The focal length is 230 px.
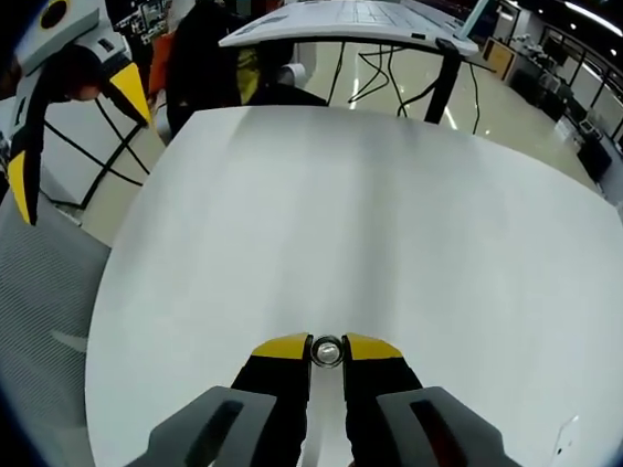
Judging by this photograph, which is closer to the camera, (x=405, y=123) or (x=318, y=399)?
(x=318, y=399)

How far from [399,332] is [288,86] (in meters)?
0.864

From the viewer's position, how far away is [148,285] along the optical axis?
7.19 inches

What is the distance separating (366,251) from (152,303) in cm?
20.2

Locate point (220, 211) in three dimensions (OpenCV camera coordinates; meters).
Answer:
(-0.091, -0.022, 0.220)

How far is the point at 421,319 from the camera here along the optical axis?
16.5 centimetres

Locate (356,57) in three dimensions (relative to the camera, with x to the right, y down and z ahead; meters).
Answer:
(0.518, -2.153, 2.238)

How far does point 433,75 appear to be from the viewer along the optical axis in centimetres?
211.2

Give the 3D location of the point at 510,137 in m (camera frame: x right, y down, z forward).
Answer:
(2.034, -1.000, 1.596)

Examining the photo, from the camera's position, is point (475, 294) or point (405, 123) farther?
point (405, 123)

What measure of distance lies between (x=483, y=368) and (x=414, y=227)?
150 millimetres

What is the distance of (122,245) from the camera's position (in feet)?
0.670

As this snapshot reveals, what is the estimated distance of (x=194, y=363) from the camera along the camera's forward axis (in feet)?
0.494

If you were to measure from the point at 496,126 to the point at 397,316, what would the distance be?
2645 millimetres

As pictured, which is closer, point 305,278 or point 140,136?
point 305,278

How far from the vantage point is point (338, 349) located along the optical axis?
10.9 cm

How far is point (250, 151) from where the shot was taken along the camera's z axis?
10.28 inches

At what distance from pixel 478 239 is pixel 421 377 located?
149 millimetres

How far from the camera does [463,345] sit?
0.491 feet

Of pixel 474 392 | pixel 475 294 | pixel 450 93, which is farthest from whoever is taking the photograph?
pixel 450 93

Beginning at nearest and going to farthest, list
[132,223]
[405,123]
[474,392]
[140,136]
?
[474,392] < [132,223] < [405,123] < [140,136]

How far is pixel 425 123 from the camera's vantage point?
11.51 inches

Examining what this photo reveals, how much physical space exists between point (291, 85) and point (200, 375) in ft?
2.944
